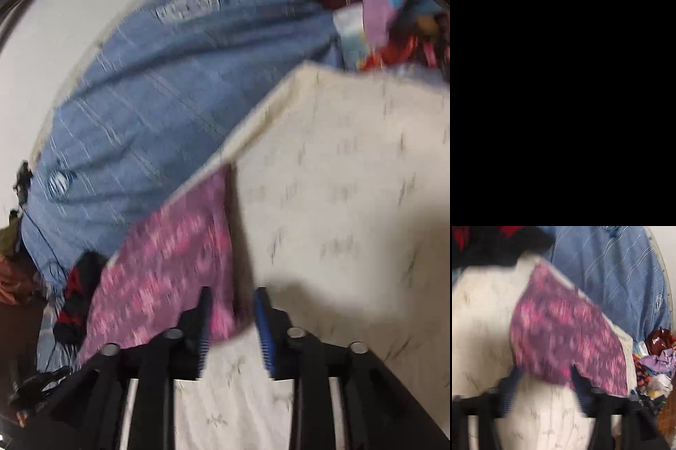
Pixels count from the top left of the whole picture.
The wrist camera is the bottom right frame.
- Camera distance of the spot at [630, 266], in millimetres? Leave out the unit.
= 335
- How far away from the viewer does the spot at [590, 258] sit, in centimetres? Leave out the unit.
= 30.6
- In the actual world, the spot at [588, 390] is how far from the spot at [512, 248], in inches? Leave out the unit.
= 11.1
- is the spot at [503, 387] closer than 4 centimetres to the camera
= No.
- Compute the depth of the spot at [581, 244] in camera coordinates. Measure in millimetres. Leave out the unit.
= 273
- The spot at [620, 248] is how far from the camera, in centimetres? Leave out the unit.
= 29.1
